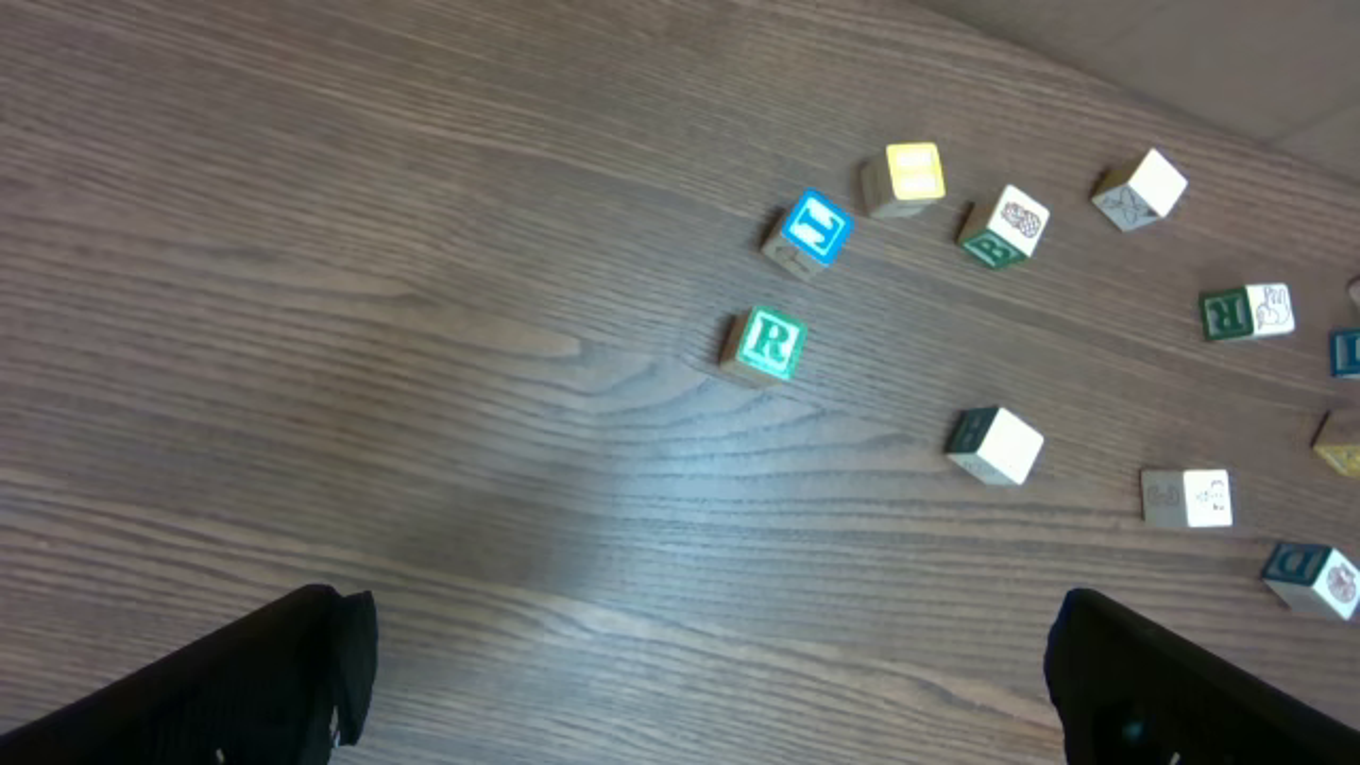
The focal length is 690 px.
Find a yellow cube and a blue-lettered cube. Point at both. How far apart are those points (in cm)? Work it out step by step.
Yellow cube: pixel (904, 173), depth ≈ 36.0 cm
Blue-lettered cube: pixel (804, 243), depth ≈ 34.3 cm
Difference across the image ≈ 6.9 cm
Depth difference = 36.0 − 34.3 = 1.7 cm
Total distance = √(difference across the image² + depth difference²) = √(6.9² + 1.7²) = 7.1 cm
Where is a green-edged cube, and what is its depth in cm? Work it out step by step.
Position in the image: (768, 336)
Edge pixels: (752, 382), (775, 311)
Span in the image = √((775 − 752)² + (382 − 311)²) = 75 px
Physical span ≈ 3.6 cm
Depth = focal length × physical span / span in the image = 690 × 3.6 / 75 = 33.1 cm
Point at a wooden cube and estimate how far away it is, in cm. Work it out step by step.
Position in the image: (993, 445)
Edge pixels: (977, 476), (1011, 415)
Span in the image = √((1011 − 977)² + (476 − 415)²) = 70 px
Physical span ≈ 3.7 cm
Depth = focal length × physical span / span in the image = 690 × 3.7 / 70 = 36.5 cm
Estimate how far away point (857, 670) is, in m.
0.356
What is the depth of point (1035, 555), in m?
0.386
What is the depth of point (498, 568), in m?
0.324
